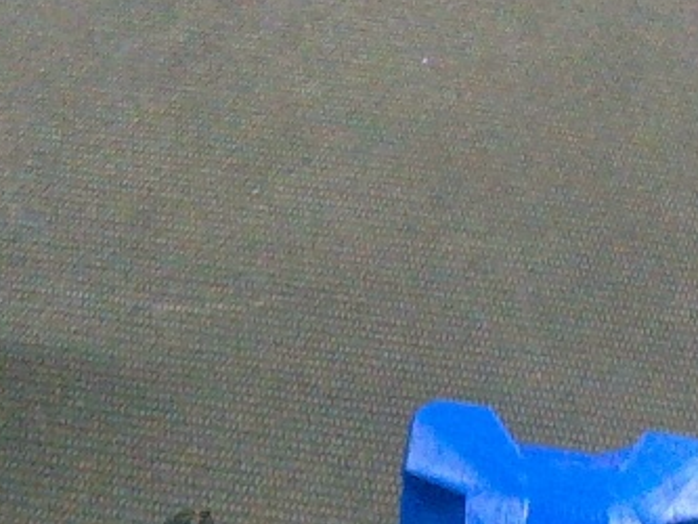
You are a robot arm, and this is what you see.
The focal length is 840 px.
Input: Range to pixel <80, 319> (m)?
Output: 0.246 m
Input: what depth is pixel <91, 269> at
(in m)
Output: 0.255 m
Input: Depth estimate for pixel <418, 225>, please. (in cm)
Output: 25.3 cm
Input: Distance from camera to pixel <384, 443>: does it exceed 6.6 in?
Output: yes
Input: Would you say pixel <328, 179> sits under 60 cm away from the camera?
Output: yes
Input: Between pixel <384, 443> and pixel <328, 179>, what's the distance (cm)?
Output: 8.9 cm
